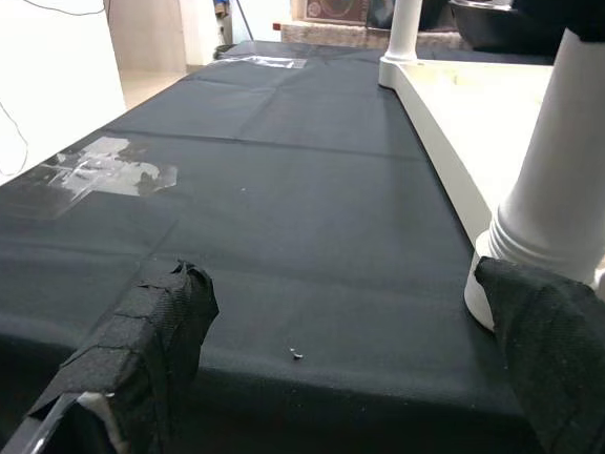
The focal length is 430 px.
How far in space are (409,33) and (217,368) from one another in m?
0.54

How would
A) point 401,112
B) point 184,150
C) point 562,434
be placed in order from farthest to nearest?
point 401,112 > point 184,150 > point 562,434

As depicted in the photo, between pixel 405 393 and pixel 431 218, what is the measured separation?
0.529 feet

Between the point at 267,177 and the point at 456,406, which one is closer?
the point at 456,406

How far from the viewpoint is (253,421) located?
19.5 cm

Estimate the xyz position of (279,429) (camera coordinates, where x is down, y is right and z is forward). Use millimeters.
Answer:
(93, -10, 194)

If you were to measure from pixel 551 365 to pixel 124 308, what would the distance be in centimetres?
7.7

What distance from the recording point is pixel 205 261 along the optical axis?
0.27 metres

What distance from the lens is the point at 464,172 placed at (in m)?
0.30

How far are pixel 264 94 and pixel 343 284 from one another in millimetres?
410

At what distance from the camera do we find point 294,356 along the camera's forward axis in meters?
0.20

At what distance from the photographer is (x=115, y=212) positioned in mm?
314

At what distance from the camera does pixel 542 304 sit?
79mm

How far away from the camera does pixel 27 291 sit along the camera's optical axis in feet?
0.79

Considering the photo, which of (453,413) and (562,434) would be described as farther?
(453,413)

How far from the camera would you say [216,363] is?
198 mm

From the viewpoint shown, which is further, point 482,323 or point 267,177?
point 267,177

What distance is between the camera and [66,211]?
1.029ft

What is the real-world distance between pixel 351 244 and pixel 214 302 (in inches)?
7.46

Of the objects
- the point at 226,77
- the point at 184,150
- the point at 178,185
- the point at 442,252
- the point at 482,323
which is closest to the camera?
the point at 482,323

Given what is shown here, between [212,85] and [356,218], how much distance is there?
40.1 centimetres

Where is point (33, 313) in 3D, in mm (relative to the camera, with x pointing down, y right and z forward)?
(45, -140, 225)

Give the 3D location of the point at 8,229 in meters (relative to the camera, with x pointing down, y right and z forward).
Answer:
(0.002, -0.196, 0.291)
